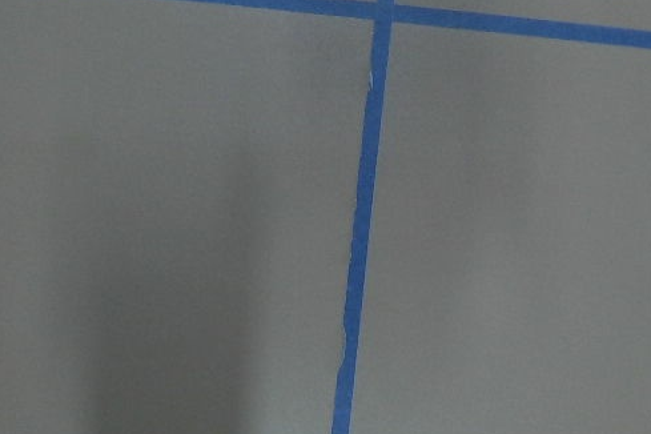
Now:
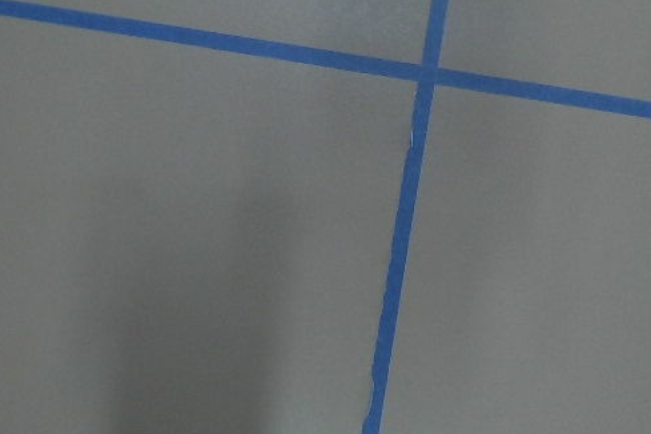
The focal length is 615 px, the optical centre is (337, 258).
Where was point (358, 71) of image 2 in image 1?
[312, 12]
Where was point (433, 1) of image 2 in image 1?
out of view
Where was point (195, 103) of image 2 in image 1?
[144, 55]
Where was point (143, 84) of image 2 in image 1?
[89, 39]
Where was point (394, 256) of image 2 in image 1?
[360, 202]
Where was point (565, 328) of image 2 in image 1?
[537, 266]
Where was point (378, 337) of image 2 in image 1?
[348, 286]
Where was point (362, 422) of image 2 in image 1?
[336, 373]
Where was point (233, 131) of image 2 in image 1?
[186, 82]
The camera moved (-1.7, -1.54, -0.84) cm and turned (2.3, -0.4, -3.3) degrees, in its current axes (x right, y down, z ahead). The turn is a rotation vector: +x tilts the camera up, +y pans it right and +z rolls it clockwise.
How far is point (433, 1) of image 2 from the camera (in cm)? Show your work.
Match in image 1: out of view, so can't triangulate
Depth ≈ 36.6 cm
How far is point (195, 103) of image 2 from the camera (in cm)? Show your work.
Match in image 1: (144, 55)
Lens distortion: small
Without the rotation = (144, 55) rotated by (-2.3, 0.4, 3.3) degrees = (162, 72)
Shift in x = 162 - 195 = -33 px
Pixels from centre = 162 - 337 = -175 px
Depth = (focal length · move right - pixels from centre · move ahead) / shift = (615 · (-1.7) - (-175) · (-0.84)) / (-33) = (-1045.5 - 147) / (-33) = -1192.5 / (-33) = 36.1 cm
